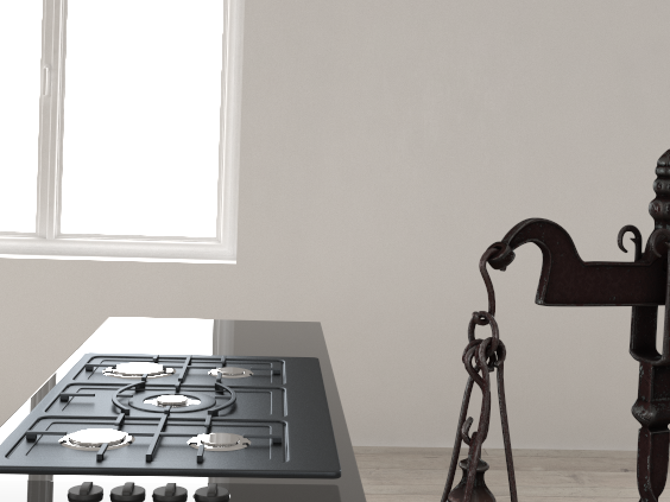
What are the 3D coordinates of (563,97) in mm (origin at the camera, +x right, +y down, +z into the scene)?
(1069, -716, 4864)

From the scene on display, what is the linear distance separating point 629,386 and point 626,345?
0.63 feet

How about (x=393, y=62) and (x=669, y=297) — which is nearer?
(x=669, y=297)

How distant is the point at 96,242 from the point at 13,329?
538mm

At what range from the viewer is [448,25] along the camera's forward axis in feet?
15.7

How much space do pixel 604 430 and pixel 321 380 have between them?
3.19m

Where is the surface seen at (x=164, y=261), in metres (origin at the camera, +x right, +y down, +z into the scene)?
(-0.78, 0.05, 4.84)

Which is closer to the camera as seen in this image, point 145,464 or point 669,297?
point 669,297

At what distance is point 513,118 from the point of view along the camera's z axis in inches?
191

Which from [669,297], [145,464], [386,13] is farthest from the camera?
[386,13]

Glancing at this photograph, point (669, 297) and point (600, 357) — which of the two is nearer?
point (669, 297)

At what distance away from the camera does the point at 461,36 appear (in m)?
4.81

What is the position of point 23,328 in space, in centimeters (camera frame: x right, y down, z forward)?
(-142, 35, 483)

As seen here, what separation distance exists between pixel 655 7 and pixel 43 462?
4.07m

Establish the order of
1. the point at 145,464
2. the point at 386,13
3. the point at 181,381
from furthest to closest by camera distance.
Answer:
the point at 386,13 > the point at 181,381 > the point at 145,464

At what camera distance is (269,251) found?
15.9ft

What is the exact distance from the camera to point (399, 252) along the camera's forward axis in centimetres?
489

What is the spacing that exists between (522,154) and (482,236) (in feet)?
1.39

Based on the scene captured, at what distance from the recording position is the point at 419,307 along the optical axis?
4.92 metres

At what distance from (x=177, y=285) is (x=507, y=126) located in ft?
5.56

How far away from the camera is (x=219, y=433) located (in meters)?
1.74

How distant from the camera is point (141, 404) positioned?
193 cm

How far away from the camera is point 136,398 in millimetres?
1977
